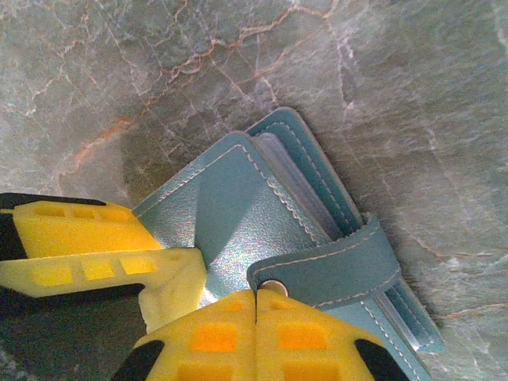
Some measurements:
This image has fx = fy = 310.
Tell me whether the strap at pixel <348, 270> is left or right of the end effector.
right

